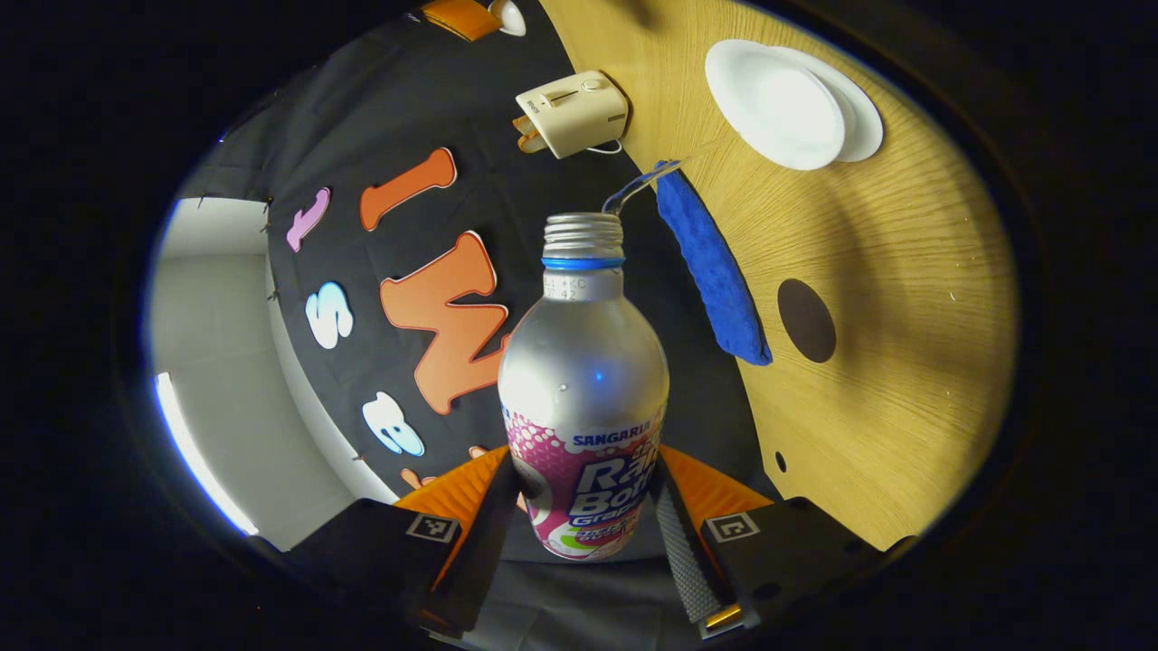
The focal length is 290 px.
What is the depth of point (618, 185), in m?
0.51
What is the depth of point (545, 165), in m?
0.53
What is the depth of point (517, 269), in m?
0.55
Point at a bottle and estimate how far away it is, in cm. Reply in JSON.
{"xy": [584, 363], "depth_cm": 8.3}
